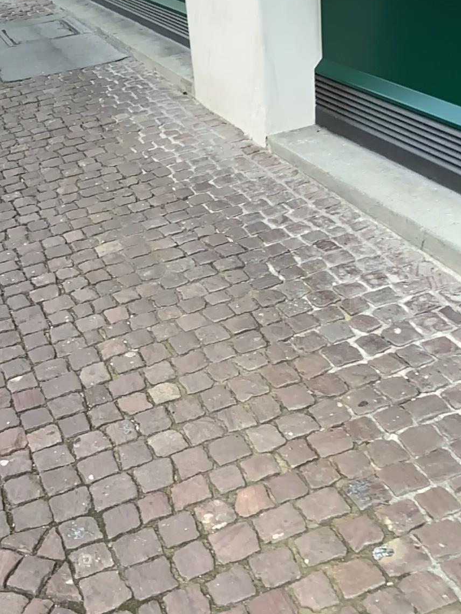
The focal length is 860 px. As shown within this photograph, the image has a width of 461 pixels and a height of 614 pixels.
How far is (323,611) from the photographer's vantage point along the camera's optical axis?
5.96 ft

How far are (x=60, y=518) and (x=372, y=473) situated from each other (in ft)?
2.58

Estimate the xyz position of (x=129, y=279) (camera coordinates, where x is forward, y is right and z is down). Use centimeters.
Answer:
(319, -38, -10)

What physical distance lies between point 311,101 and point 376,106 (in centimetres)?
58

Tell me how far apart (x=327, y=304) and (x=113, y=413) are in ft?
2.73

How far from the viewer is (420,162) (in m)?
3.46

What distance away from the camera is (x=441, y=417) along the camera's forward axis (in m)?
2.32

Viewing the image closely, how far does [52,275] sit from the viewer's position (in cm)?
330

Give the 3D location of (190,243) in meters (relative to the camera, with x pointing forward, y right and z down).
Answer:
(3.40, -0.16, -0.25)

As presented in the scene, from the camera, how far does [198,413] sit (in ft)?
8.06

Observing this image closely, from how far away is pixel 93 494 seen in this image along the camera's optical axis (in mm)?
2220

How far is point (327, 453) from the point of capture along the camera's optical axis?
2241 millimetres

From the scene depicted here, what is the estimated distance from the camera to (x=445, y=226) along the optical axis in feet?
10.1

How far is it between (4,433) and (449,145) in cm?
194

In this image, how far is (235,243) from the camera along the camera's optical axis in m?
3.36

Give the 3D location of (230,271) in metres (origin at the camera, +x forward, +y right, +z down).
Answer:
(3.17, 0.00, -0.13)
